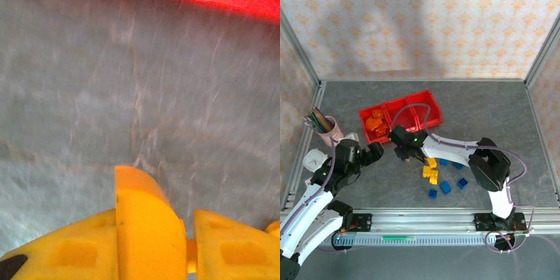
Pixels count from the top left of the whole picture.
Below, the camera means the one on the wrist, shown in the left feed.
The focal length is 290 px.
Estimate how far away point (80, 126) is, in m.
0.15
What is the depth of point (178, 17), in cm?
15.7
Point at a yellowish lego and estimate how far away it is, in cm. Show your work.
Position in the image: (142, 214)
Edge pixels: (117, 232), (185, 229)
Apparent size = √((185 - 117)² + (232 - 229)²) = 68 px
Real size ≈ 1.9 cm
Distance from the camera = focal length × real size / apparent size = 290 × 1.9 / 68 = 8.1 cm
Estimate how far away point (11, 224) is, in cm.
14.8
